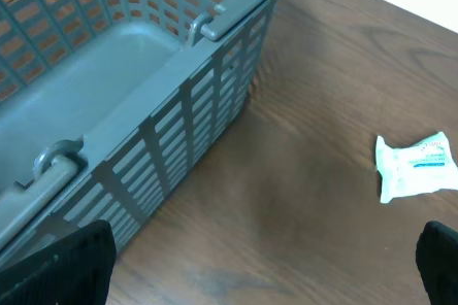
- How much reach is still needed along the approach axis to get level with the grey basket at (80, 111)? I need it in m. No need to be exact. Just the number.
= 0.32
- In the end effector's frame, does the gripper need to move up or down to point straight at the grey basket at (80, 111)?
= down
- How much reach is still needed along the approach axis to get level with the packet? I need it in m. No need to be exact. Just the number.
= 0.29
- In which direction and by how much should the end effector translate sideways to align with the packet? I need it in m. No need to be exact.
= right by 0.20
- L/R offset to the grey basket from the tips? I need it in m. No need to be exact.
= left by 0.24
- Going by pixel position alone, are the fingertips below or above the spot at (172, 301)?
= above
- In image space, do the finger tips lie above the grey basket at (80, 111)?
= no
